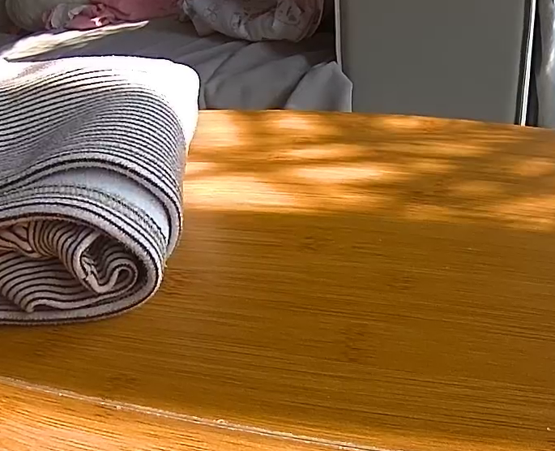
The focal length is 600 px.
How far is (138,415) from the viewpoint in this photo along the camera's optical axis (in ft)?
0.60

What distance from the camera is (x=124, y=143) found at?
0.23 m

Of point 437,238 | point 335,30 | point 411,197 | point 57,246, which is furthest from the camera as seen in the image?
point 335,30

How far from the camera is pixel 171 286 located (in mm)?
242

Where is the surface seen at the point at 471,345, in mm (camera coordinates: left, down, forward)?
(-65, 39, 193)

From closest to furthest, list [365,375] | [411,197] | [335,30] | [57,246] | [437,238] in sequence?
[365,375]
[57,246]
[437,238]
[411,197]
[335,30]

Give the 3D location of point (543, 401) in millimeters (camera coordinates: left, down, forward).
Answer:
(-81, 53, 166)

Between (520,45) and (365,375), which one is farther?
(520,45)

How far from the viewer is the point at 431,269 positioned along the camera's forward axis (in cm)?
23.3

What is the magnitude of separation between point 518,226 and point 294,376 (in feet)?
0.43

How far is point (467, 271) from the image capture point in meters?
0.23

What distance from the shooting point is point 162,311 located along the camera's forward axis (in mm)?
228

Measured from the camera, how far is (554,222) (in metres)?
0.26

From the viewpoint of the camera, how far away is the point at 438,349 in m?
0.19

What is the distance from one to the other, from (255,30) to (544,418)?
81.1cm

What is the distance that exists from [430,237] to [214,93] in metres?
0.63

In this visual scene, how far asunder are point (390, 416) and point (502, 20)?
61.4 centimetres

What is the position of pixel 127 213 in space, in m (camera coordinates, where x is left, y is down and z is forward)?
(0.054, -0.006, 0.216)

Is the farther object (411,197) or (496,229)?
(411,197)

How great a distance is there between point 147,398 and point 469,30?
0.63 m

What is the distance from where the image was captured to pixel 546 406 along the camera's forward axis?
0.16 m

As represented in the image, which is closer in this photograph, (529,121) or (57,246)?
(57,246)

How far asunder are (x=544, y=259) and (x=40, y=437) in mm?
204
